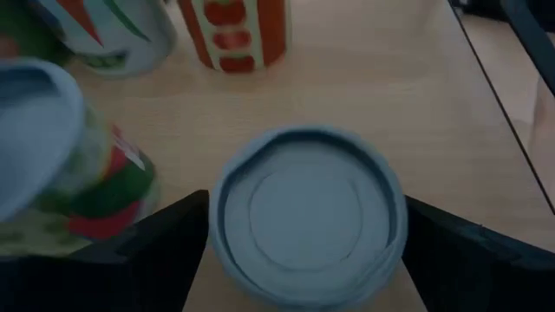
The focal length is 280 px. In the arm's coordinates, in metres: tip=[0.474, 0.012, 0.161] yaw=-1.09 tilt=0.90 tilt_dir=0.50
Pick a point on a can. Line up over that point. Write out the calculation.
Can: pixel (305, 215)
Where the gripper would land: (305, 207)
Gap right in the image ≈ -0.001 m
Gap up in the image ≈ -0.008 m
Image right, in the arm's axes = (cos(yaw), sin(yaw)) = (cos(-1.09), sin(-1.09)) = (0.462, -0.887)
Image up, in the arm's axes = (-sin(yaw), cos(yaw)) = (0.887, 0.462)
Move = gap right × image right + gap up × image up = -0.001 × (0.462, -0.887) + (-0.008) × (0.887, 0.462) = (-0.008, -0.003) m
Goal = tip + move = (0.474, 0.012) + (-0.008, -0.003) = (0.466, 0.009) m
Distance to move = √((-0.008)² + (-0.003)²) = 0.009 m
Lined up before moving (within 0.02 m)? 0.009 < 0.02, so yes
